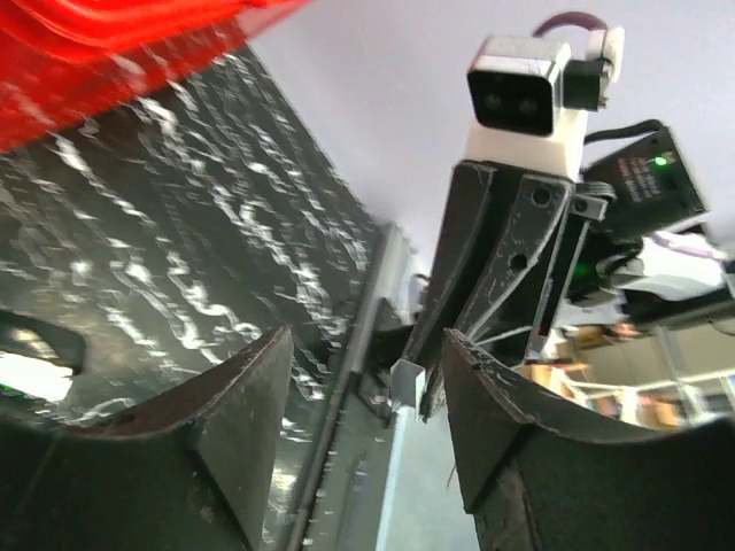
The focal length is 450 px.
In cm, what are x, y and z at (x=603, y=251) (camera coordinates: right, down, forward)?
(16.8, -2.0, 32.0)

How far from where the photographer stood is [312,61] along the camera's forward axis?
0.713m

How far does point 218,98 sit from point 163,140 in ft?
0.434

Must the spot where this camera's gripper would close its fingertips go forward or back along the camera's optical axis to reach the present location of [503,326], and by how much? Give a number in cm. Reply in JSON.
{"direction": "forward", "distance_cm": 8.1}

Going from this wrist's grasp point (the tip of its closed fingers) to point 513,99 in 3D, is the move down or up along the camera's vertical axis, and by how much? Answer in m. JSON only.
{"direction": "up", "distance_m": 0.104}

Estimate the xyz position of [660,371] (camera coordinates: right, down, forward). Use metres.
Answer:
(2.347, 0.737, 3.565)

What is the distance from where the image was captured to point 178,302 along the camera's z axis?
0.419 metres

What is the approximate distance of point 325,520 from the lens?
0.486 meters

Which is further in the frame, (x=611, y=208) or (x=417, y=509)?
(x=417, y=509)

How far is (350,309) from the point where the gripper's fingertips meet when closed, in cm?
52.1

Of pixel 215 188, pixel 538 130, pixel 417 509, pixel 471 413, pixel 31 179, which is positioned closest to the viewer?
pixel 471 413

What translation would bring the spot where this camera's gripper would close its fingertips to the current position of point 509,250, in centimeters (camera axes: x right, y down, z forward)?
(6.8, -3.3, 6.1)

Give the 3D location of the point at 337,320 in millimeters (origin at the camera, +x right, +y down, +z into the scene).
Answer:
(-45, 58, 631)

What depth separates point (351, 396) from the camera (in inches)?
23.45

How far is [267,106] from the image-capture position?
0.652 metres

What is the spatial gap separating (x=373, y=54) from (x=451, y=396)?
2.245 ft

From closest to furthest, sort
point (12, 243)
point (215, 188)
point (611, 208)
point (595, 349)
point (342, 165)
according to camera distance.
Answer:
point (611, 208), point (12, 243), point (215, 188), point (342, 165), point (595, 349)

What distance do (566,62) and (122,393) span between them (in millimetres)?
370

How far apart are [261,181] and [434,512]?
54.5 centimetres

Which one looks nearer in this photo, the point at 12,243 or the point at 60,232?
the point at 12,243

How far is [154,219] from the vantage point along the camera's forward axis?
16.76 inches

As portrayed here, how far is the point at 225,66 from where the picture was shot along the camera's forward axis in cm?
59.7

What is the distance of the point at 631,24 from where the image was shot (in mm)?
598

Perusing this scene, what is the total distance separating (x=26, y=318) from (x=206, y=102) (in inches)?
13.30

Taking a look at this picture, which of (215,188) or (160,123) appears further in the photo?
(215,188)

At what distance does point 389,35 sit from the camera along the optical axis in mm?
672

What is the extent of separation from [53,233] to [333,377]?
350mm
